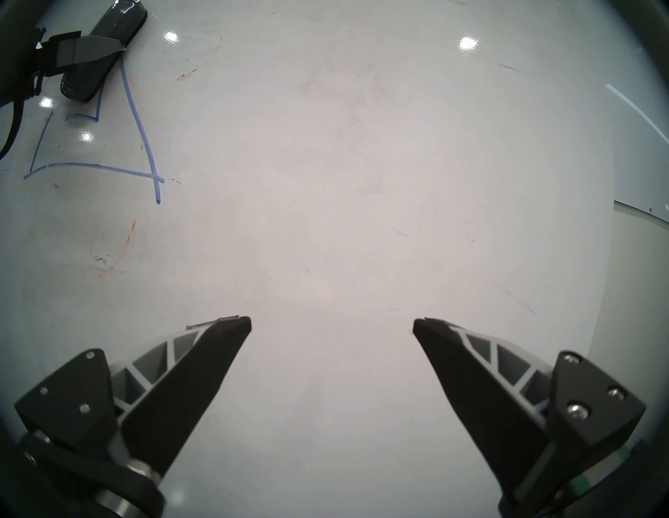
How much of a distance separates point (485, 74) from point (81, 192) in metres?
0.396

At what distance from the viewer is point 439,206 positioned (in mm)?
203

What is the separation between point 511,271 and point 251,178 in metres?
0.236

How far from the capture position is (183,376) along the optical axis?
0.226ft

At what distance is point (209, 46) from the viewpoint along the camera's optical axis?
195 millimetres

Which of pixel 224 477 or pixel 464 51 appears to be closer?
pixel 464 51

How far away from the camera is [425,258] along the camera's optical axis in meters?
0.208

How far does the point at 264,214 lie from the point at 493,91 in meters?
0.222

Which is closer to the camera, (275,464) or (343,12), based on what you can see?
(343,12)

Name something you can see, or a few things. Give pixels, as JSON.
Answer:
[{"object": "eraser", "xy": [88, 80]}, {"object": "small square", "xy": [85, 116]}]

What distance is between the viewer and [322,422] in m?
0.225

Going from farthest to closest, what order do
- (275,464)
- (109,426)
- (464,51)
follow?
1. (275,464)
2. (464,51)
3. (109,426)

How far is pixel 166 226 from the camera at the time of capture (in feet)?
0.697

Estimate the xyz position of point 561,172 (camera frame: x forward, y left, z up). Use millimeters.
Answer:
(195, -208, 73)

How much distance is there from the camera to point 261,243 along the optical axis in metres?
0.211

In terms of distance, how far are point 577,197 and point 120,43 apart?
0.452m

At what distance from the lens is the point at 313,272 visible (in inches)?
8.36

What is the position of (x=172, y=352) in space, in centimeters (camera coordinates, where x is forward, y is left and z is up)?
(7.2, 4.8, -3.0)
